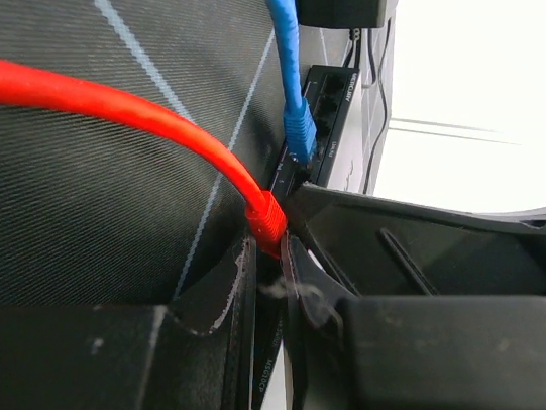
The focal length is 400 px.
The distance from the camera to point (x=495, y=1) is 48.8 centimetres.
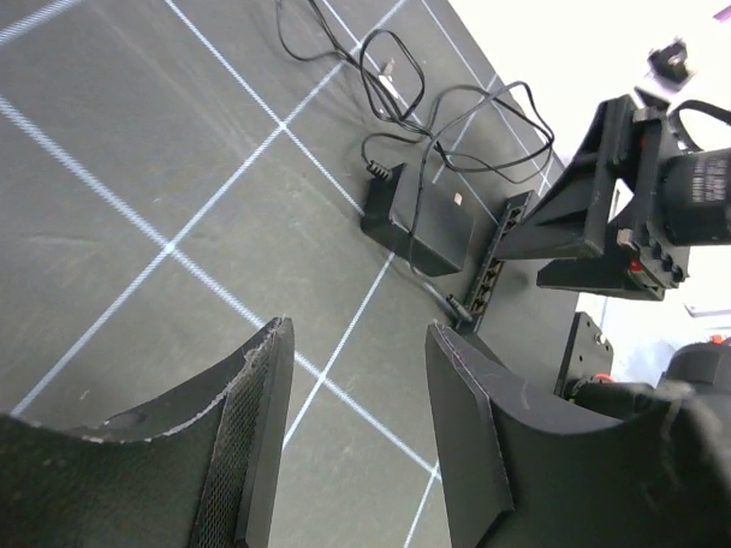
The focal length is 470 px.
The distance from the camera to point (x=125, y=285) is 21.3 centimetres.
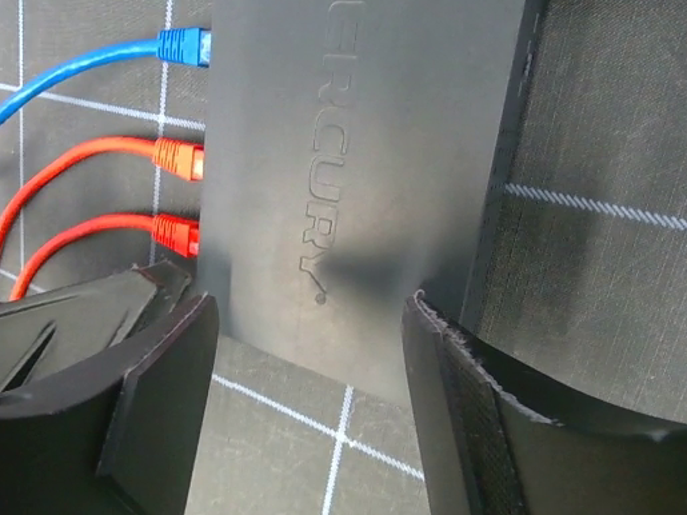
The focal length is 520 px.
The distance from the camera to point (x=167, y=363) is 10.2 centimetres.
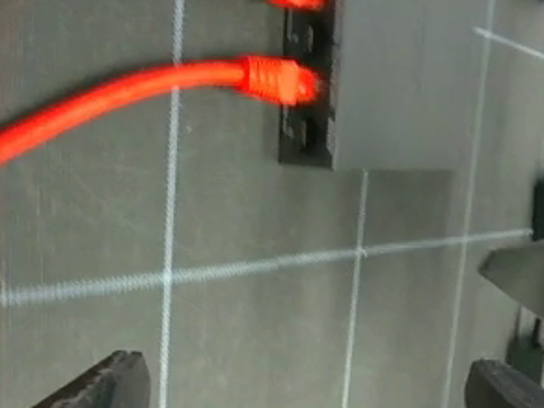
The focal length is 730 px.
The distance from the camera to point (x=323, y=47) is 25.6 centimetres.
